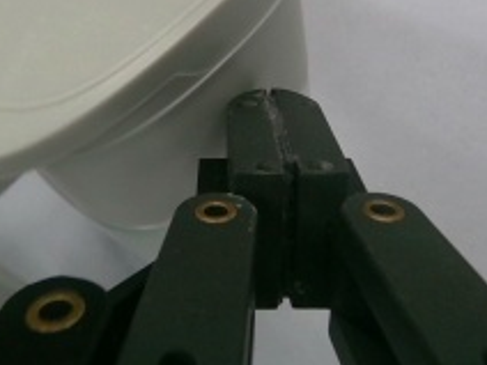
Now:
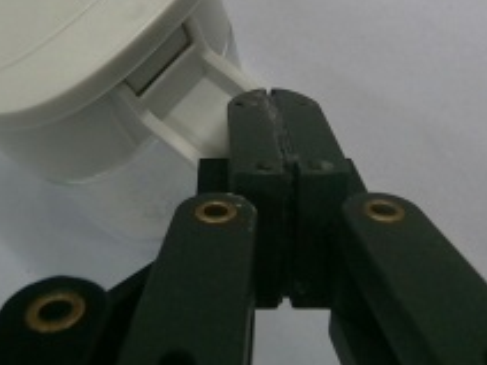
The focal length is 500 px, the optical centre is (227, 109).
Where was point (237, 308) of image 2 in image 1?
on the gripper
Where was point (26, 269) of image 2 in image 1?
hidden
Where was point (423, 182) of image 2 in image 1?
out of view
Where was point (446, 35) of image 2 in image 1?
out of view
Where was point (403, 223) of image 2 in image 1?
on the gripper
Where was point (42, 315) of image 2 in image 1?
on the gripper
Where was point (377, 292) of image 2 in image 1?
on the gripper
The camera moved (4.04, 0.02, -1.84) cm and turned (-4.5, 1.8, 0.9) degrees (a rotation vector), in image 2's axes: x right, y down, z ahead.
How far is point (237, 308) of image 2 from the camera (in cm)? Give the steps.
Match in image 1: it moves with the camera, so can't triangulate
Depth by eye ≈ 5.5 cm
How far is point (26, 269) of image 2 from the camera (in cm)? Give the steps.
Match in image 1: hidden, so can't triangulate
Depth by eye ≈ 18.7 cm
